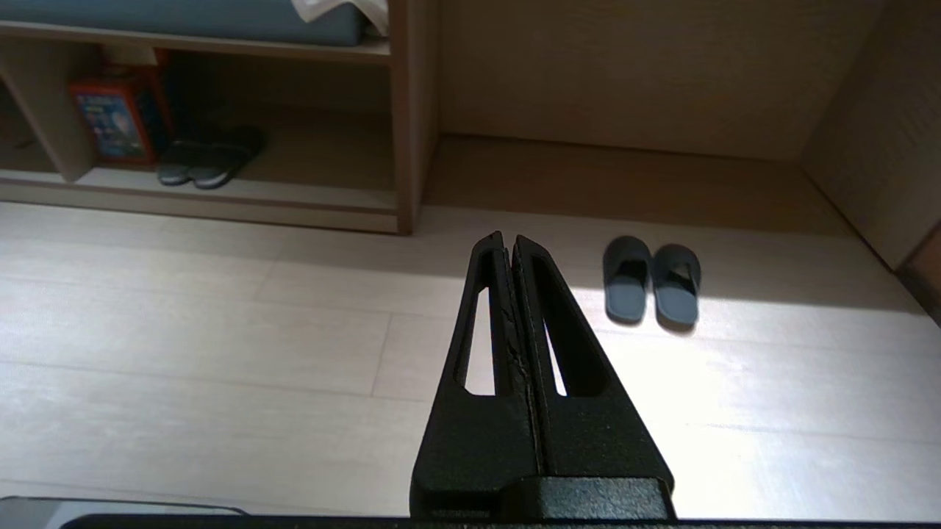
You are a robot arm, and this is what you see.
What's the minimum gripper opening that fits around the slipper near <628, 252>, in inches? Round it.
It measures about 4 in.
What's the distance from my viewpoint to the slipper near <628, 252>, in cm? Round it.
That's 108 cm.
